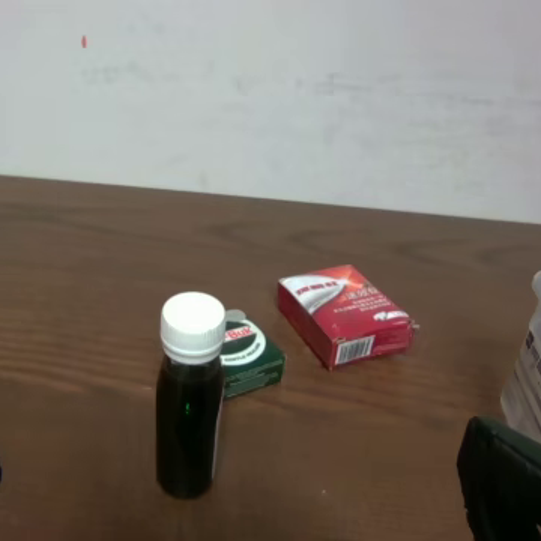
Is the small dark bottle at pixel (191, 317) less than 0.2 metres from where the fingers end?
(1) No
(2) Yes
2
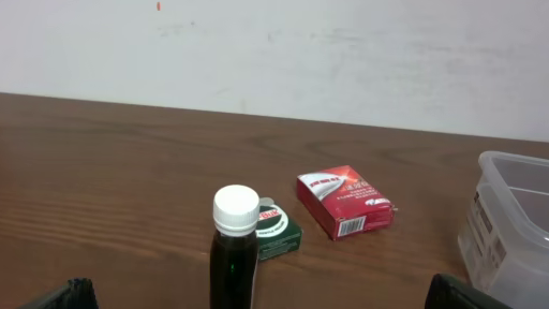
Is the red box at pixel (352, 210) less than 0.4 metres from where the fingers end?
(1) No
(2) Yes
2
